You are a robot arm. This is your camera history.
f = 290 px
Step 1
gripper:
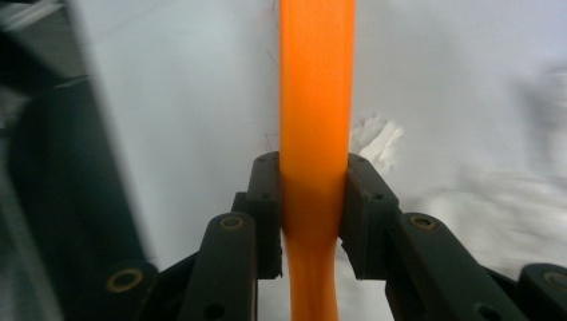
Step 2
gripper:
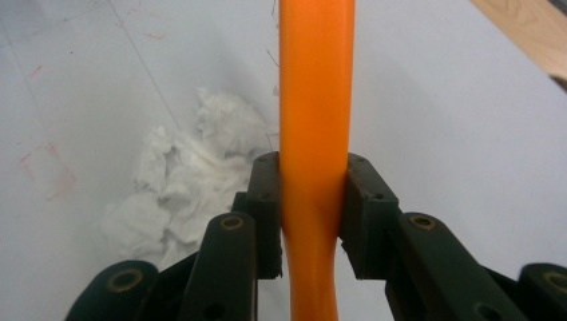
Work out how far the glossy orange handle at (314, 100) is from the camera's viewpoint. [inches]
The glossy orange handle at (314, 100) sits about 3.3 inches away.

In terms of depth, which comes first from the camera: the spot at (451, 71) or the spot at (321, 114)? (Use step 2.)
The spot at (321, 114) is nearer the lens.

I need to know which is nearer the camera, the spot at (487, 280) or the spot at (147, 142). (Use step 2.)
the spot at (487, 280)

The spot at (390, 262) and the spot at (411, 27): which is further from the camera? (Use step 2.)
The spot at (411, 27) is deeper.

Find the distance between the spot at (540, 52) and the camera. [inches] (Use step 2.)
11.3 inches.

